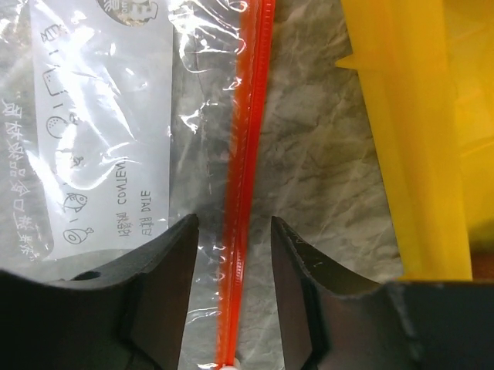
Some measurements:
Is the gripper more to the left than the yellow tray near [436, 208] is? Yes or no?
Yes

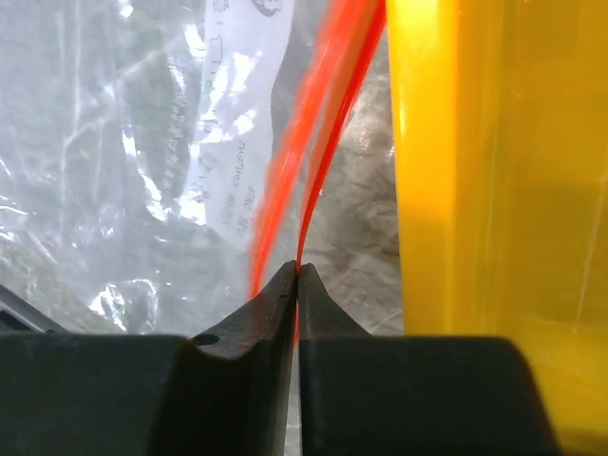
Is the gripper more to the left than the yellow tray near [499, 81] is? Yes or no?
Yes

